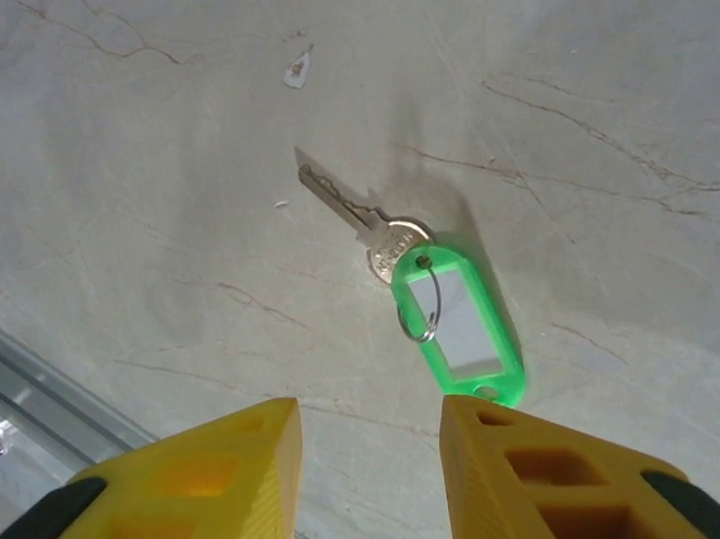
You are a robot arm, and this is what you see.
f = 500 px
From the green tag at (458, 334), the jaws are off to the left as seen in the photo.
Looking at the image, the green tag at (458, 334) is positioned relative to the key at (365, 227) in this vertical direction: down.
